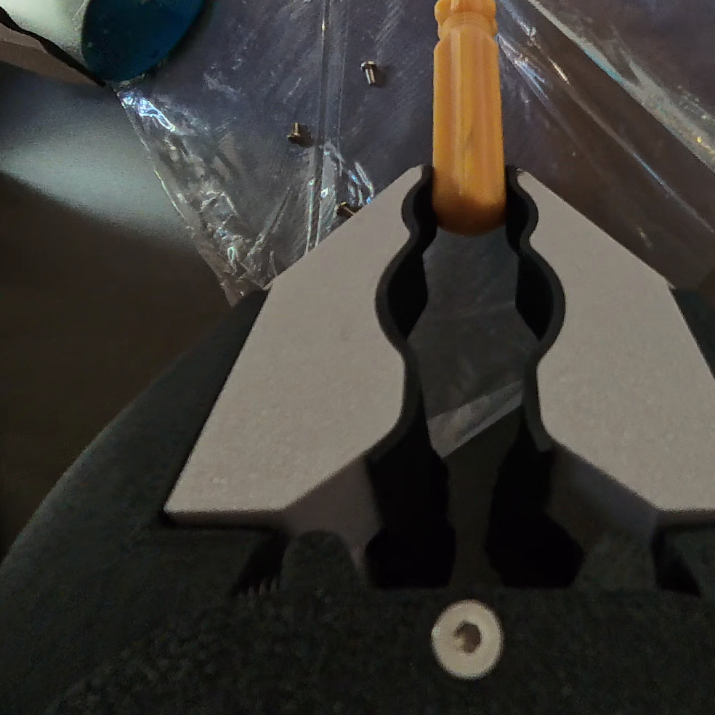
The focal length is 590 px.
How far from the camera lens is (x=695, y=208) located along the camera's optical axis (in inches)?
4.59

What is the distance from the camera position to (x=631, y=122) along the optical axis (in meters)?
0.13

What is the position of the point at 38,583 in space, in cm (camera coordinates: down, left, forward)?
(2.0, 2.9, 7.1)

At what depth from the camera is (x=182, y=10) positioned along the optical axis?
0.784ft

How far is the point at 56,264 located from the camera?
10.84 inches

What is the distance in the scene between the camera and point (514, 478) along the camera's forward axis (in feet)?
0.46

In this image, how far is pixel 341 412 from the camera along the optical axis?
8.0 cm

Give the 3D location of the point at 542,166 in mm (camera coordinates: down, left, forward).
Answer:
(-51, -49, 141)

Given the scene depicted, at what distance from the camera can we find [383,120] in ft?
0.57

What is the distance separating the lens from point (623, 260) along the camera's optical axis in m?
0.09

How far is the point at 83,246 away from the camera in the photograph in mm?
265
